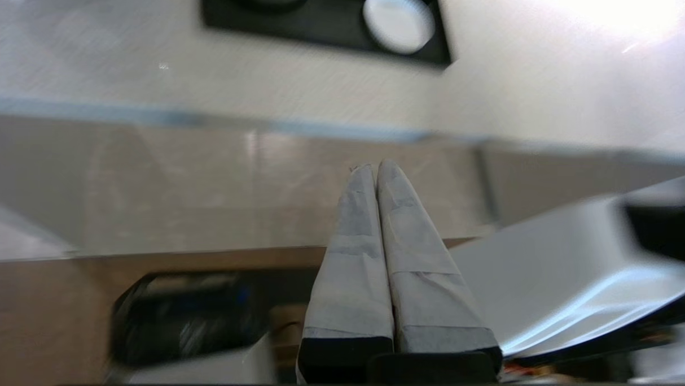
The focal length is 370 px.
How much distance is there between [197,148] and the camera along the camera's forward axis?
121.7 cm

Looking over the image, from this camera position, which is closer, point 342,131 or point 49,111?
point 49,111

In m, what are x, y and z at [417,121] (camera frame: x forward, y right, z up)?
(0.510, 0.102, 0.099)

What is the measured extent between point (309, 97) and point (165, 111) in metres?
0.164

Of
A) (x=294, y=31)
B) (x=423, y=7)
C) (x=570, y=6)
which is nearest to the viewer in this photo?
(x=294, y=31)

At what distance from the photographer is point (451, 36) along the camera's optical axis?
23.43 inches

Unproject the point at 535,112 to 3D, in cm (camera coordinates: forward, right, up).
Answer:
(61.0, 31.8, 13.4)

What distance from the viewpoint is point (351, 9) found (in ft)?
1.730

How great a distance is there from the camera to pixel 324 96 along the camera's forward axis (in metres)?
0.465

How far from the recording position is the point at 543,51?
2.194 ft

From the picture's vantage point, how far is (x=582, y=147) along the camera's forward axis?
633mm

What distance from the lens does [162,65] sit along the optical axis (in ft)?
1.304

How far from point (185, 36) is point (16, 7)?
0.152 meters

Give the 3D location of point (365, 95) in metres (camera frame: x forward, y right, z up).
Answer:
(0.489, 0.029, 0.128)

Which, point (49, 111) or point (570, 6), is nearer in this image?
point (49, 111)

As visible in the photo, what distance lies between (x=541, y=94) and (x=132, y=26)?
0.614 meters

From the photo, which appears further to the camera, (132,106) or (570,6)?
(570,6)

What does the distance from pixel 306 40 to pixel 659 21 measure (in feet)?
2.919

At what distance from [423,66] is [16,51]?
1.563 ft

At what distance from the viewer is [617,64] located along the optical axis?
741 millimetres

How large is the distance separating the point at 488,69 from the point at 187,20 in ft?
1.485

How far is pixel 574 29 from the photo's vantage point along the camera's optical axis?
0.726 metres

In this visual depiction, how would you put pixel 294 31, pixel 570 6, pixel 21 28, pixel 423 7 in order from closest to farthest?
pixel 21 28, pixel 294 31, pixel 423 7, pixel 570 6
